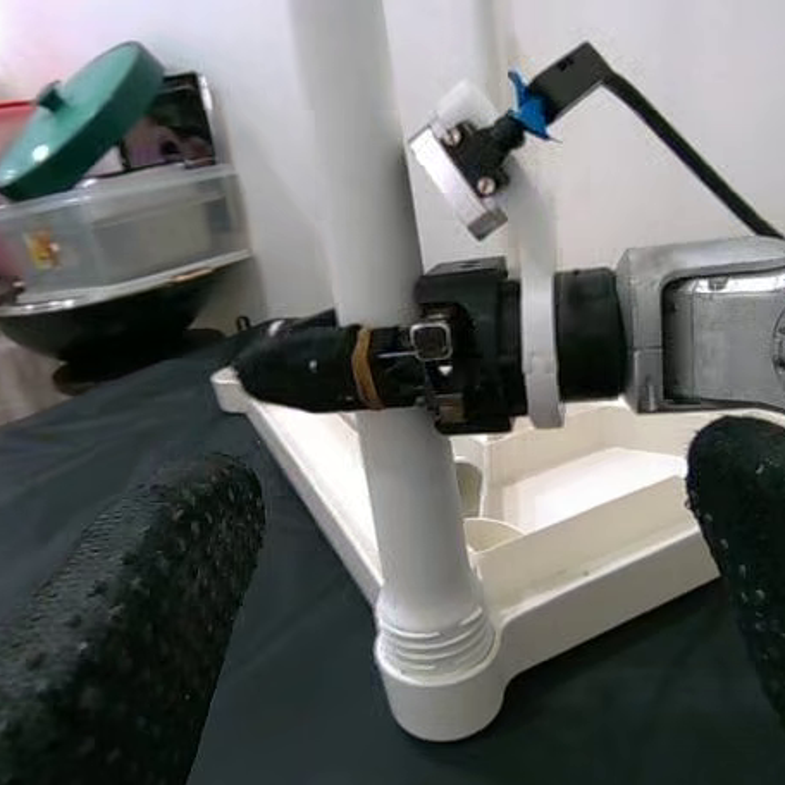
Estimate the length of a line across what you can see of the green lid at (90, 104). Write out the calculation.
True span ≈ 26.5 cm
Endpoints: (2, 193), (145, 50)
Span in pixels = √((145 − 2)² + (193 − 50)²) = 202 px
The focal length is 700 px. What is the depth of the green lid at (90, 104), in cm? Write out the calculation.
Distance from the camera = focal length × true span / span in pixels = 700 × 26.5 / 202 = 91.8 cm
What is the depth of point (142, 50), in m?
0.913
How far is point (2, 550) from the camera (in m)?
0.477
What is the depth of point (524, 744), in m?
0.285
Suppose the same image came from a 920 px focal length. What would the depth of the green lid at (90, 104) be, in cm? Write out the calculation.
Distance from the camera = focal length × true span / span in pixels = 920 × 26.5 / 202 = 120.7 cm
